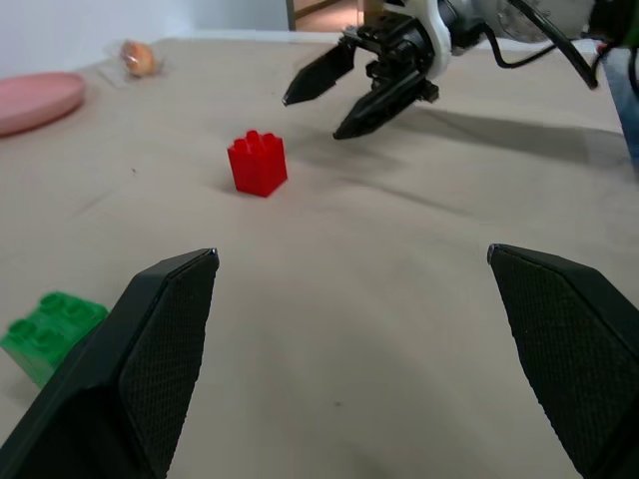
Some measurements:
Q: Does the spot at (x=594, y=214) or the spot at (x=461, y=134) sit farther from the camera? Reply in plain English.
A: The spot at (x=461, y=134), by depth.
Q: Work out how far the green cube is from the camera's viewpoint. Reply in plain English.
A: Roughly 16.5 cm from the viewpoint.
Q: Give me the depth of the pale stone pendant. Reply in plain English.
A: I can't find the pale stone pendant in this picture.
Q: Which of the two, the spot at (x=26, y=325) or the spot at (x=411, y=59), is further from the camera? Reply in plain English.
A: The spot at (x=411, y=59) is more distant.
